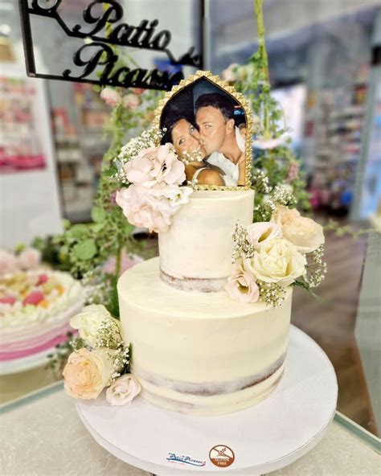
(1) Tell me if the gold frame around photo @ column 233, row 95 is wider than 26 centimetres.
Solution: Nope.
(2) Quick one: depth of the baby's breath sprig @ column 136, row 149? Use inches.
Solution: 21.8 inches.
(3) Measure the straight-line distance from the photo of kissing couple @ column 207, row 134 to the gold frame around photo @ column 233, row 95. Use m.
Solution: 0.053 metres.
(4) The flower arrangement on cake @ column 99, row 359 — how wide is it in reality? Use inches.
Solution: 3.1 inches.
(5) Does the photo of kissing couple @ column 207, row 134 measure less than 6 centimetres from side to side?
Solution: Nope.
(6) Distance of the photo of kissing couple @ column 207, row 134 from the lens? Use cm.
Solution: 56.0 centimetres.
